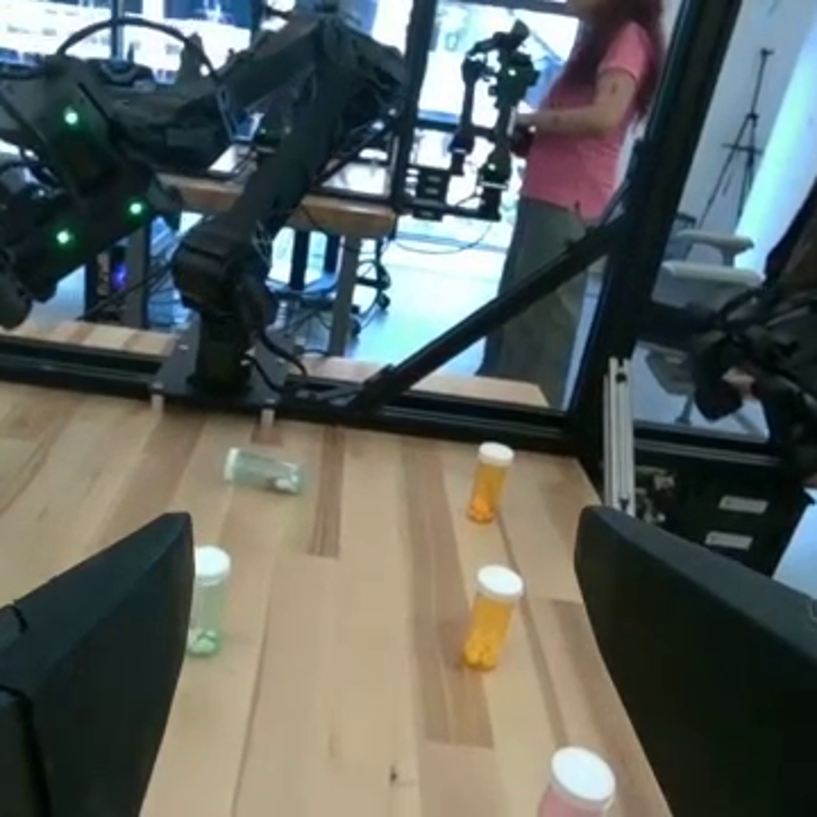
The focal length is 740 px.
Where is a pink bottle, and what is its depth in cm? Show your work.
Position in the image: (579, 781)
Edges: (550, 781), (616, 781)
Size in the image = 616 - 550 = 66 px
Actual size: about 2.8 cm
Distance from the camera = focal length * actual size / size in the image = 740 * 2.8 / 66 = 31.4 cm
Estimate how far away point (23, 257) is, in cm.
55.0
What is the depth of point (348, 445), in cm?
69.8
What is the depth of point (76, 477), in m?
0.587
